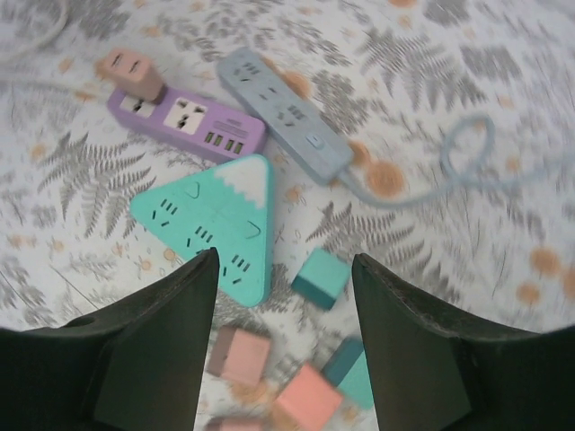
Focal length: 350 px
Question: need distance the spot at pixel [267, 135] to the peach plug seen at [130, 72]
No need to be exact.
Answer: The Euclidean distance from the spot at pixel [267, 135] to the peach plug seen at [130, 72] measures 0.14 m.

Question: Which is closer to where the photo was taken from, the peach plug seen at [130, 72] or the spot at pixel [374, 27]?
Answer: Checking the peach plug seen at [130, 72] against the spot at pixel [374, 27], the one with less depth is the peach plug seen at [130, 72].

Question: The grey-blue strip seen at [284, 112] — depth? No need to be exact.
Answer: Measured from the camera, the grey-blue strip seen at [284, 112] is 0.36 m away.

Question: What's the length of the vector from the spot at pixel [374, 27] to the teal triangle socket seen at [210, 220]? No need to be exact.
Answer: Taking depth into account, the spot at pixel [374, 27] and the teal triangle socket seen at [210, 220] are 0.31 m apart.

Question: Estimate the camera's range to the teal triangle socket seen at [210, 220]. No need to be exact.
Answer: The camera sees the teal triangle socket seen at [210, 220] at a depth of 0.31 m.

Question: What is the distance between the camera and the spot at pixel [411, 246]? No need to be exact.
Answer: The spot at pixel [411, 246] lies at roughly 0.35 m from the camera.

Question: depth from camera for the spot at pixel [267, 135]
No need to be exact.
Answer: The spot at pixel [267, 135] appears at a camera distance of 0.37 m.

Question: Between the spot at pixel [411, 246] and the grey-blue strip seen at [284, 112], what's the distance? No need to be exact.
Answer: The straight-line distance between the spot at pixel [411, 246] and the grey-blue strip seen at [284, 112] is 0.18 m.

